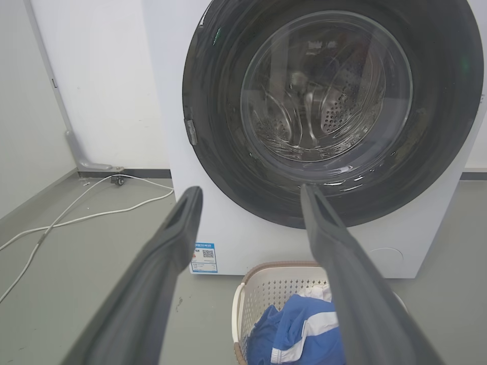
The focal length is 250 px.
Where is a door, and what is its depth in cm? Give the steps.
Pixel: (448, 101)
Edge pixels: (184, 114), (476, 114)
Size in pixels = 476 − 184 = 292 px
Real size ≈ 49.3 cm
Depth = focal length × real size ÷ size in pixels = 250 × 49.3 ÷ 292 = 42.2 cm
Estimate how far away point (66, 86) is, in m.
1.022
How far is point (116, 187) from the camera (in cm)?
115.6
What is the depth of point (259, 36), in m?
0.397
